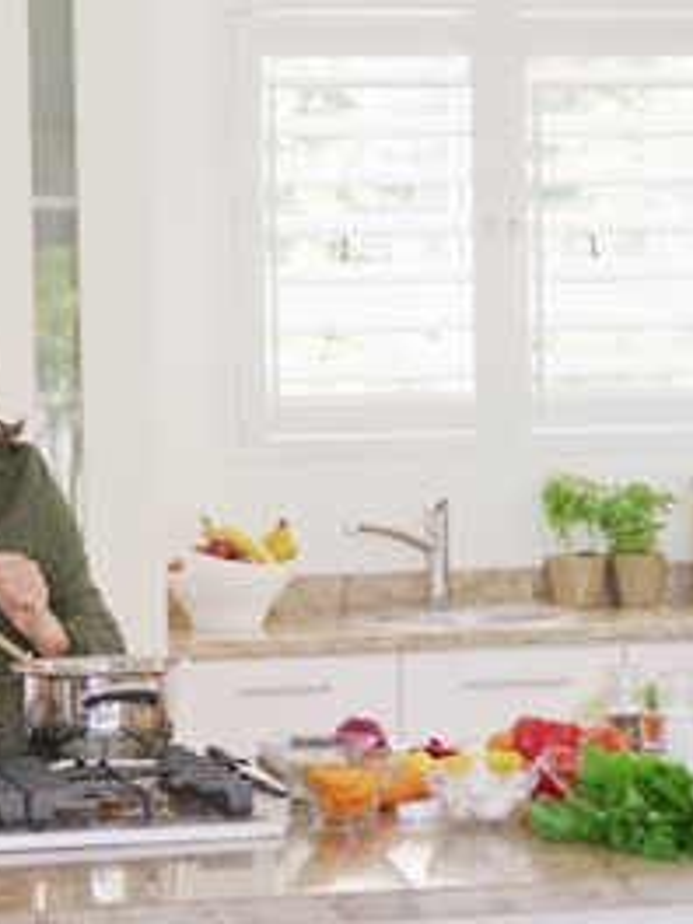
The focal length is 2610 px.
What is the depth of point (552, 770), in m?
2.85
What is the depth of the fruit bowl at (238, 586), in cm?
521.1
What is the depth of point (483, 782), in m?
2.80
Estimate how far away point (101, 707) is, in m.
2.93
